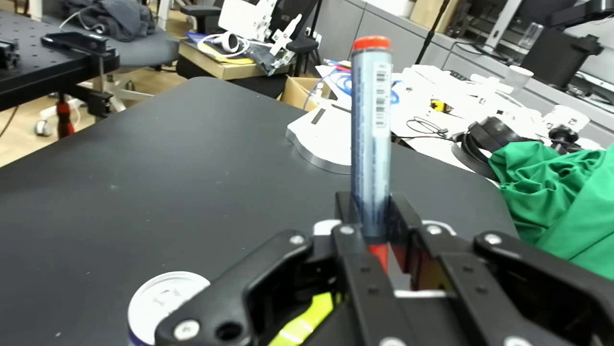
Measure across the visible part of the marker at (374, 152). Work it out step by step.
Real span ≈ 1.8 cm
Endpoints: (351, 152), (390, 153)
Apparent span = √((390 − 351)² + (153 − 152)²) = 39 px
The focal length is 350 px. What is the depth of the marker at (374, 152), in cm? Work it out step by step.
Depth = focal length × real span ÷ apparent span = 350 × 1.8 ÷ 39 = 16.2 cm
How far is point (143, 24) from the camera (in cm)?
162.6
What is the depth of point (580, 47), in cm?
164.4
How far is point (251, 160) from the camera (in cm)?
56.6
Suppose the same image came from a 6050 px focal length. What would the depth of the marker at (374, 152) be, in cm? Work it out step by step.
Depth = focal length × real span ÷ apparent span = 6050 × 1.8 ÷ 39 = 279.2 cm
